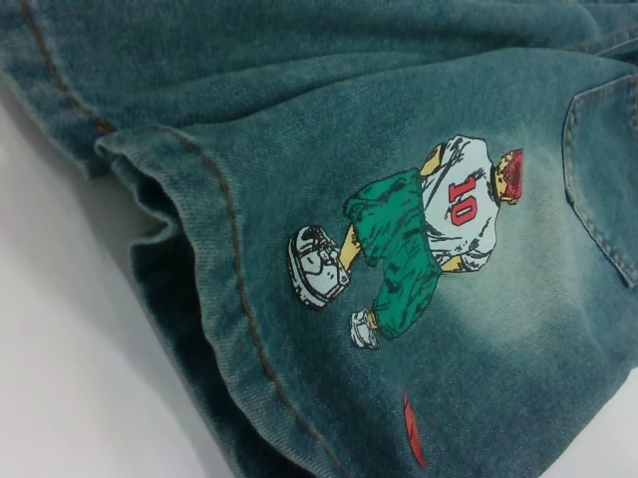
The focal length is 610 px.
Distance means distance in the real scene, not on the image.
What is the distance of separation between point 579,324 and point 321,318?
152 millimetres

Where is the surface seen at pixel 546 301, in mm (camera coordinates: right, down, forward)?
(107, 27, 279)

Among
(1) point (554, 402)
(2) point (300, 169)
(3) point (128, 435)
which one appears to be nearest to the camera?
(3) point (128, 435)

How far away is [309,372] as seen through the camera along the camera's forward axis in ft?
0.617

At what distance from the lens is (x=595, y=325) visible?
297mm

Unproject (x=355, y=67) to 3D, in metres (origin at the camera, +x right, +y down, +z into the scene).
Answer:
(0.016, -0.066, 0.229)

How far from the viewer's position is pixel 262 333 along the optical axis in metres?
0.177

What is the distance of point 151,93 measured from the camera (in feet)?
0.587

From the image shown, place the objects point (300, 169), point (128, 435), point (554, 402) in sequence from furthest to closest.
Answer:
point (554, 402) > point (300, 169) > point (128, 435)

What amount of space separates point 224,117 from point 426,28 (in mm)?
129

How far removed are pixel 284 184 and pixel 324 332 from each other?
0.163ft

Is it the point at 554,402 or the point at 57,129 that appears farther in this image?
the point at 554,402

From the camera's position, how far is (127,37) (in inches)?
7.11

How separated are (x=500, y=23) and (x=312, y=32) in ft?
0.393

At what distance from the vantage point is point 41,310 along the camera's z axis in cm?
15.3

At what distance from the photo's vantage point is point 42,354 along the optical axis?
150mm

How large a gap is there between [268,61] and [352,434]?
0.135 m

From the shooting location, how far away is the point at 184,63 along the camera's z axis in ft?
0.643

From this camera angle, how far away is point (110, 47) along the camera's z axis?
0.177 meters

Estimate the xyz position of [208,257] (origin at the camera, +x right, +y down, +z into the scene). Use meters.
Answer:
(-0.027, 0.004, 0.160)

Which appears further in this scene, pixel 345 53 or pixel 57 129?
pixel 345 53

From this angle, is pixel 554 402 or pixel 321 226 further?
pixel 554 402

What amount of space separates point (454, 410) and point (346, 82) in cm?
12.6
